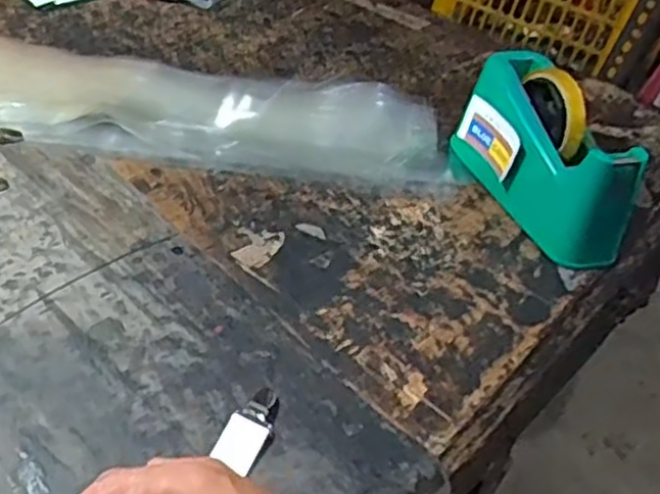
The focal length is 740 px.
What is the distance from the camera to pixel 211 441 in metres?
0.482

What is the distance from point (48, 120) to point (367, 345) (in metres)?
0.375

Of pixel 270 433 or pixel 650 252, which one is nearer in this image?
pixel 270 433

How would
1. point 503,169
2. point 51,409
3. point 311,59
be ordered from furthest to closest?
point 311,59, point 503,169, point 51,409

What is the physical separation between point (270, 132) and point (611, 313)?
14.06 inches

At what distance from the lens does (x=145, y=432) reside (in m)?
0.478

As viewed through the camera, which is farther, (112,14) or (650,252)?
(112,14)

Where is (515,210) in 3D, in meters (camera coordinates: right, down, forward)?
(0.167, -0.035, 0.706)

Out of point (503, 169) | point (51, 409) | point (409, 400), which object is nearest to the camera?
point (51, 409)

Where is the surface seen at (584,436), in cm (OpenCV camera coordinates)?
(49.0, 36.6, 157.4)

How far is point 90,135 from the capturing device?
690mm

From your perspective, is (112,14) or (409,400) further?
(112,14)

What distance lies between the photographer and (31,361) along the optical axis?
499mm

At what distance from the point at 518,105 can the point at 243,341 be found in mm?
337

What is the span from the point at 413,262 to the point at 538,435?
0.986 meters

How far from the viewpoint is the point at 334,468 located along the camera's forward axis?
48.5 cm

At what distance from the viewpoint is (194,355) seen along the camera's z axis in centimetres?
52.9

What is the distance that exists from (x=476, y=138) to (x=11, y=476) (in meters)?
0.501

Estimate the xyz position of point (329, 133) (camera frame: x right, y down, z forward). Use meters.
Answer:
(-0.002, -0.117, 0.754)

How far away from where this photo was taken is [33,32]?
0.819m

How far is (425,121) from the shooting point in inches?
30.43

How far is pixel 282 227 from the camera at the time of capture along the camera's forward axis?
0.648 m

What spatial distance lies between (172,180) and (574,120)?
0.354 meters
